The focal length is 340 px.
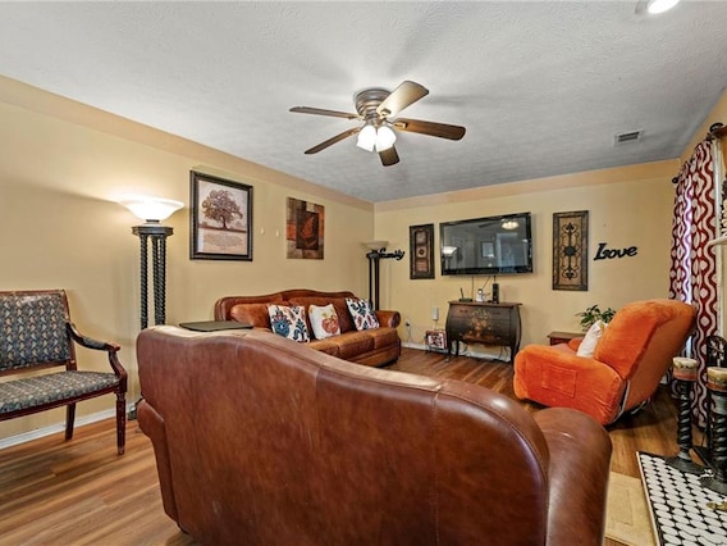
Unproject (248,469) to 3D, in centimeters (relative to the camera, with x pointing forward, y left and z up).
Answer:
(100, 33, -57)

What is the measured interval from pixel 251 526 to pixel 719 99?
3.68m

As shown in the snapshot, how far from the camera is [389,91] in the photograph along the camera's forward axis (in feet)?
7.45

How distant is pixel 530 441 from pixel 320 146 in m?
2.43

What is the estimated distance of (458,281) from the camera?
195 inches

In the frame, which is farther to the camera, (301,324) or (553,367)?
(301,324)

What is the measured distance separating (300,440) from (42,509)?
1.75m

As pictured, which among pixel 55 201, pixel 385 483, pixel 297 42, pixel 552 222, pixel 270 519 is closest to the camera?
pixel 385 483

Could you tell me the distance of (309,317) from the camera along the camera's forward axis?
12.9 ft

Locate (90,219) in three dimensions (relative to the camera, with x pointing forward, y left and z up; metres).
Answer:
(2.61, 2.06, 0.40)

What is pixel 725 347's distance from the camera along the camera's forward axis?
198cm

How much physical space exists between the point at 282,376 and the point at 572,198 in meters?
4.41

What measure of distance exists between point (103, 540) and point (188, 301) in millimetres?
2059

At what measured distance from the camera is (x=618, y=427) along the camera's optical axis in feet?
8.20

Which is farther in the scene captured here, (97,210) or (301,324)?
(301,324)

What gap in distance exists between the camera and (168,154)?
3.08 m

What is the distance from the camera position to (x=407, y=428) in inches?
26.2

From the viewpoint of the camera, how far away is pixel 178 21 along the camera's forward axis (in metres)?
1.70

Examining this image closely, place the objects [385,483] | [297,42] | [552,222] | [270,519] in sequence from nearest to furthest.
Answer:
[385,483], [270,519], [297,42], [552,222]

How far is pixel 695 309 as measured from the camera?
2374mm

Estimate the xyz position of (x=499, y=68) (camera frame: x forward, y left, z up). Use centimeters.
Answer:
(206, -83, 123)

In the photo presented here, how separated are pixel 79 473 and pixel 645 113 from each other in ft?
14.7

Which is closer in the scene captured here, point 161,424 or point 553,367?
point 161,424
